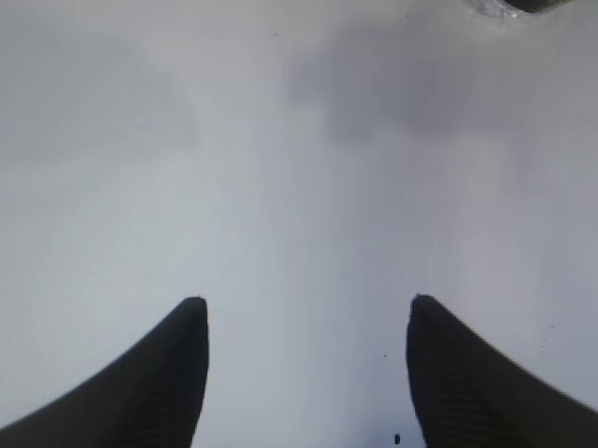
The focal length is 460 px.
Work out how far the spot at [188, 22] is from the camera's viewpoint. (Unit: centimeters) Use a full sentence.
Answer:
Measured from the camera, the spot at [188, 22] is 24.6 cm away.
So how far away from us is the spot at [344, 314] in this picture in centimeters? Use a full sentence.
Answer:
The scene depth at the spot at [344, 314] is 27.7 cm.
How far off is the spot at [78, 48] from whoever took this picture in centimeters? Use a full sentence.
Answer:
In camera coordinates, the spot at [78, 48] has a depth of 24.4 cm.
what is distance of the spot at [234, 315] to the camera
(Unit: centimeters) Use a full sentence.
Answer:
As far as I can tell, the spot at [234, 315] is 27.2 cm from the camera.
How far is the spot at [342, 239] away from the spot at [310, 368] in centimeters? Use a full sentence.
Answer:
The spot at [342, 239] and the spot at [310, 368] sit about 8.2 cm from each other.
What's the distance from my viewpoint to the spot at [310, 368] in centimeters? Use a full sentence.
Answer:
The range from the camera to the spot at [310, 368] is 28.0 cm.
